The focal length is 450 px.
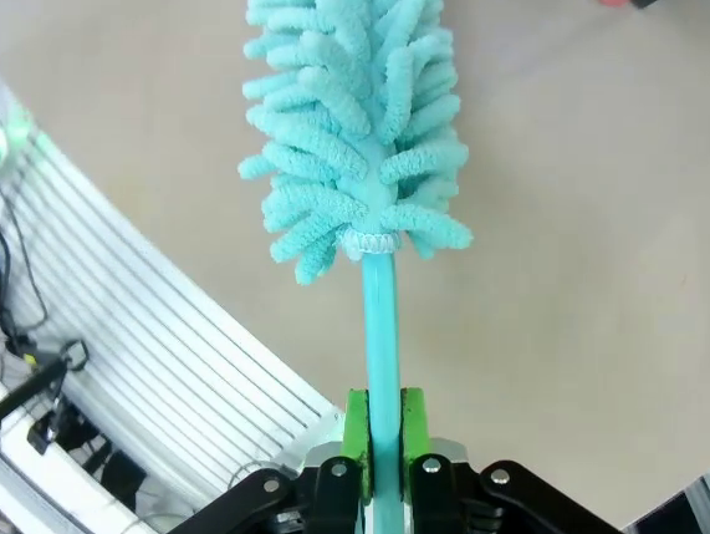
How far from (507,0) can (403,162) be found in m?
0.224

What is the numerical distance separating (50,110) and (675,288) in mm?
569

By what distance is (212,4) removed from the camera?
11.32 inches

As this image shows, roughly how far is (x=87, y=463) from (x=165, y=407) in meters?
0.220

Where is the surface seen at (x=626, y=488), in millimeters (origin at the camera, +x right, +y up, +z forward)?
(272, -219, 352)

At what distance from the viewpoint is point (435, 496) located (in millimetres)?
89

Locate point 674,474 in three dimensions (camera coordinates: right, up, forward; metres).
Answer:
(0.325, -0.207, 0.337)

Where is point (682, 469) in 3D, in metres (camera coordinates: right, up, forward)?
(0.332, -0.201, 0.334)

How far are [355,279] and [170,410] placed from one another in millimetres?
444

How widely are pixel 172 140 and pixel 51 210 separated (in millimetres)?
367

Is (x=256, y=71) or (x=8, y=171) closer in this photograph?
(x=256, y=71)

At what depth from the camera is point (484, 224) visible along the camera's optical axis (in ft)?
1.001

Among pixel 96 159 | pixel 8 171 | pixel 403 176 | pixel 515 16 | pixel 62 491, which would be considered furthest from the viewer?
pixel 62 491

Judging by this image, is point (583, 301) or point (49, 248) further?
point (49, 248)

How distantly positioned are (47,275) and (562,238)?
69.3 centimetres

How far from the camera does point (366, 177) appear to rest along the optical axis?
11.4 cm

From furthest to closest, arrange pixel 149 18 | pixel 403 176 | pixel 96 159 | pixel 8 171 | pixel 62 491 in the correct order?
1. pixel 62 491
2. pixel 8 171
3. pixel 96 159
4. pixel 149 18
5. pixel 403 176

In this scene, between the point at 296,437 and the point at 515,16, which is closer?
the point at 515,16

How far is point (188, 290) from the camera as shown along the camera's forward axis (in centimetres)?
54.0

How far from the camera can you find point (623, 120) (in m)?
0.259

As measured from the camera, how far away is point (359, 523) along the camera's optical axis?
0.280ft

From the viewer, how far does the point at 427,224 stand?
11.6 cm

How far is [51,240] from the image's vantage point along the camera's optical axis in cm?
56.4
